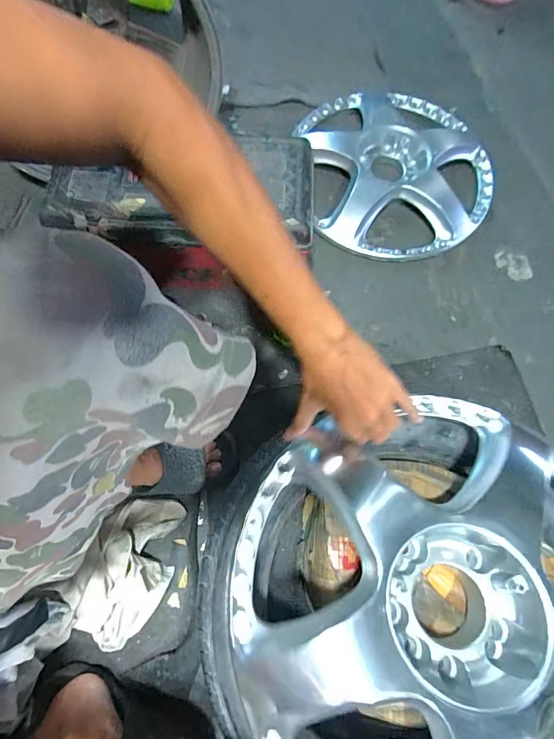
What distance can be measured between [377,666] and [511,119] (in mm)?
1301

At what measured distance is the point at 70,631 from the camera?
55.4 cm

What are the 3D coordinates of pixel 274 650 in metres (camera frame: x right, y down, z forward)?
(-0.005, 0.262, 0.360)

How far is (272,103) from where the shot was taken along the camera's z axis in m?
0.972

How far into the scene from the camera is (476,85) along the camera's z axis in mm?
1177

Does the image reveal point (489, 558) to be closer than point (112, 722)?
Yes

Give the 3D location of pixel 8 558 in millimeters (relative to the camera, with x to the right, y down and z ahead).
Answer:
(-178, 124, 241)

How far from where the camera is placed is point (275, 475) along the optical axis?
0.441 metres

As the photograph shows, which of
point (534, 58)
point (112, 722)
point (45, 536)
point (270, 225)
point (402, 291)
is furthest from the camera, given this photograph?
point (534, 58)

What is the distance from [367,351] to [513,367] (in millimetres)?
503

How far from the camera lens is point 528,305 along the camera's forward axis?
2.684 ft

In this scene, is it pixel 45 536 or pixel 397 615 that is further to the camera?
pixel 397 615

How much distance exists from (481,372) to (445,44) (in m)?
0.987

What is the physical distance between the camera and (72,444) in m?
0.196

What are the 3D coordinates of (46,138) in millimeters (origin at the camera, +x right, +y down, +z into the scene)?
(-130, -130, 209)

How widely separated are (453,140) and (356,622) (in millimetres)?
927

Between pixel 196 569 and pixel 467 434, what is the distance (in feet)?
1.465

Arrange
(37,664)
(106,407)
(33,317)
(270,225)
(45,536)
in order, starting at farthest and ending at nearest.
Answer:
(37,664), (270,225), (45,536), (106,407), (33,317)

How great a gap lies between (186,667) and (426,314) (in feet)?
2.349

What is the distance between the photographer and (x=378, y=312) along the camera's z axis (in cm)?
76.7

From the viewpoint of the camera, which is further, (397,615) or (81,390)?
(397,615)

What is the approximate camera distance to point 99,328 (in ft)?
0.537

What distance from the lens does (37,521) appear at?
0.226 m
